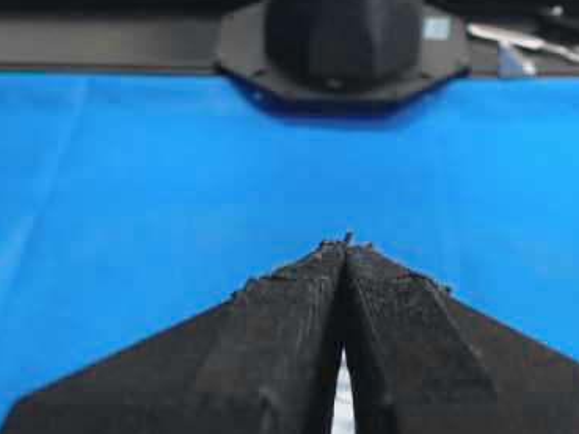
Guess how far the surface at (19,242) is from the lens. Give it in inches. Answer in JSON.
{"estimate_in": 25}
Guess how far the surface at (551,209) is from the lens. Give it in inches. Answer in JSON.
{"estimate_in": 26}
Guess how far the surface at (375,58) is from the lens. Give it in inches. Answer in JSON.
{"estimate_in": 31}
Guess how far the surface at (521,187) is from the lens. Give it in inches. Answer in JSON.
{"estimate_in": 27}
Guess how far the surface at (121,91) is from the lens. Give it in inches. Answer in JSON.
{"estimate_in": 31}
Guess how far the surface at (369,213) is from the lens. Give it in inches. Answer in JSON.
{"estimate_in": 26}
